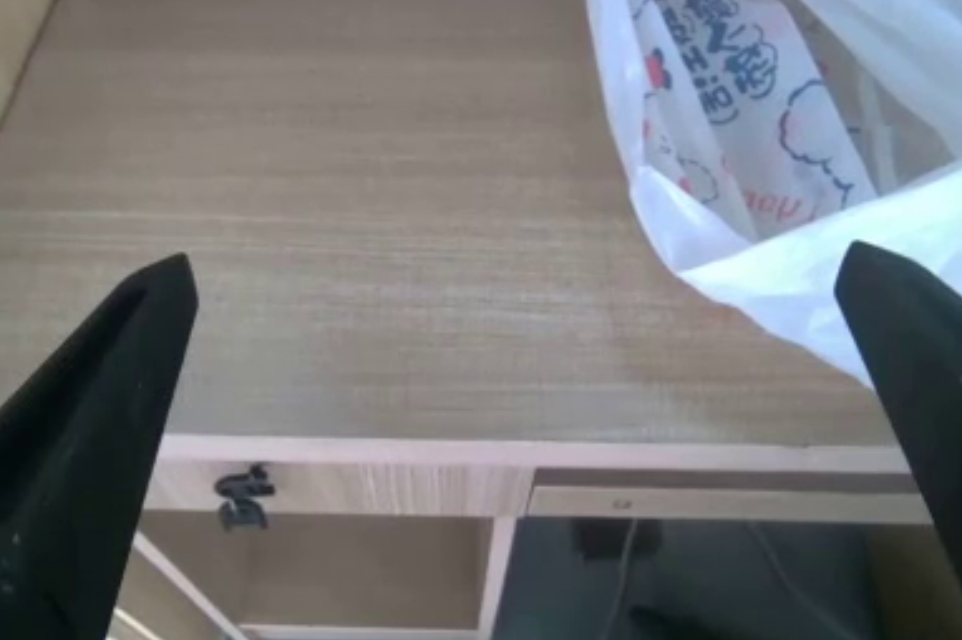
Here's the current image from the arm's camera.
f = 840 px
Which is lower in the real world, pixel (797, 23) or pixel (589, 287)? pixel (589, 287)
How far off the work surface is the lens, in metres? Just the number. 0.343
